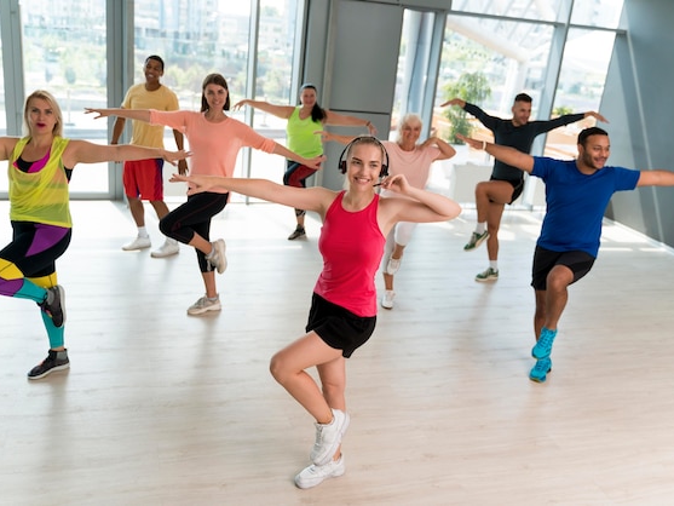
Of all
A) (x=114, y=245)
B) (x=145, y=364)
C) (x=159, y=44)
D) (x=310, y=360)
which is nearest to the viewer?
(x=310, y=360)

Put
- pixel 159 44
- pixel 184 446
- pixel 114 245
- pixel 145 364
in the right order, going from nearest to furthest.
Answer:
pixel 184 446 → pixel 145 364 → pixel 114 245 → pixel 159 44

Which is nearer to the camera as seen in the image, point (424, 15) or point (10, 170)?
point (10, 170)

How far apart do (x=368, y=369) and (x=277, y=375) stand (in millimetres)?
1582

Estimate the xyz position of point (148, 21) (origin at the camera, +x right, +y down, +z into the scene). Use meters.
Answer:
(-1.97, -2.42, 7.08)

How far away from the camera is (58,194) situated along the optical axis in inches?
136

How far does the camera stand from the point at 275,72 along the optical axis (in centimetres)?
774

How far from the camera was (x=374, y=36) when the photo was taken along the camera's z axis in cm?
772

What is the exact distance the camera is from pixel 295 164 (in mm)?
6721

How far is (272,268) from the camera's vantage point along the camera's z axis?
5947 mm

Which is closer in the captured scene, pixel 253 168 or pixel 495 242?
pixel 495 242

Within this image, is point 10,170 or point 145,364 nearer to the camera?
point 10,170

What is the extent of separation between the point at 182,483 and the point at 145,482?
158 mm

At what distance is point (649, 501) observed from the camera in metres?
3.25

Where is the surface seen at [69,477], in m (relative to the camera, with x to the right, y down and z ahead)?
(-1.18, 0.99, 2.98)

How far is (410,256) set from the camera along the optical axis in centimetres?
668

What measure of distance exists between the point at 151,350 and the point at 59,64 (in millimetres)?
4151

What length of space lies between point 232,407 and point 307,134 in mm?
3445

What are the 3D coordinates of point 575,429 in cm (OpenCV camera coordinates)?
(135, 99, 384)

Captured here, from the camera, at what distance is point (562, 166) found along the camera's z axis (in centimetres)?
412

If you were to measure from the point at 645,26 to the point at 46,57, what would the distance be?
7012mm

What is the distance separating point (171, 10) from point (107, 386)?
15.6 feet

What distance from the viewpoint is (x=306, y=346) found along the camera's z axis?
9.12ft
